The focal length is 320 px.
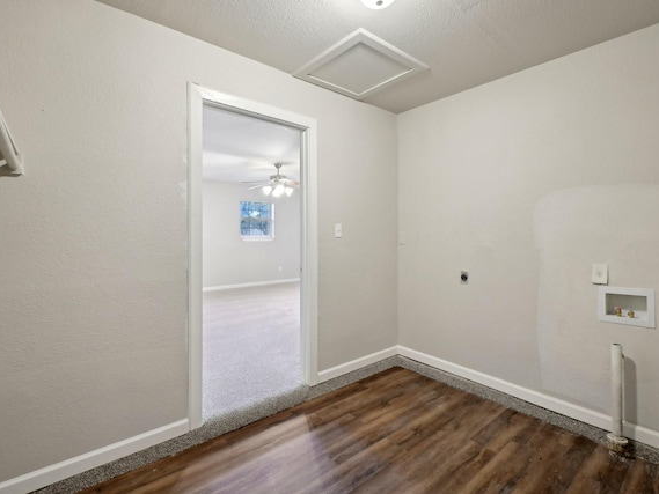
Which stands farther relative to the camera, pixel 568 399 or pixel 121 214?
pixel 568 399

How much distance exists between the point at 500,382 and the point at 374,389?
96 cm

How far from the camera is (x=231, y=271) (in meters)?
7.55

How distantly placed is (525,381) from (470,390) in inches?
16.1

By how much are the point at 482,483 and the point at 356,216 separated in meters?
1.97

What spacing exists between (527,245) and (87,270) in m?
2.71

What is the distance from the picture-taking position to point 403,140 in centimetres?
308

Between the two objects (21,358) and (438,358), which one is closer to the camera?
(21,358)

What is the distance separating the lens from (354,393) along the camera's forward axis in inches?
99.6

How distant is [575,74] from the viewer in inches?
79.9

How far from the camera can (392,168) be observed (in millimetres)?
3092

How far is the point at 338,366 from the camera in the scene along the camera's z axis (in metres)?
2.70

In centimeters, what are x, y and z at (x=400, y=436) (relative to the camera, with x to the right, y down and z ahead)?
(44, 117, 199)

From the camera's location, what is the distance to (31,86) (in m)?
1.55

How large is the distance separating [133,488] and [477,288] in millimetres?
2487

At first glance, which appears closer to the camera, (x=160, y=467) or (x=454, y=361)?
(x=160, y=467)

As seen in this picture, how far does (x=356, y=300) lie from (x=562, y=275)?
5.00 ft

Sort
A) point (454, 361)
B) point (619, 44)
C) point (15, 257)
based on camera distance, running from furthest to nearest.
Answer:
point (454, 361), point (619, 44), point (15, 257)

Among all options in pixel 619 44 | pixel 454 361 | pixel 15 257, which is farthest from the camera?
pixel 454 361

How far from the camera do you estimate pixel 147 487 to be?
1.63m

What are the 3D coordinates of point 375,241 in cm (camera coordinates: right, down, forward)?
(43, -5, 297)

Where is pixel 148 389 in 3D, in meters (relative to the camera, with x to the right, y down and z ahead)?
(-1.00, 0.79, 1.84)

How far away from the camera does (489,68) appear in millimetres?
2253
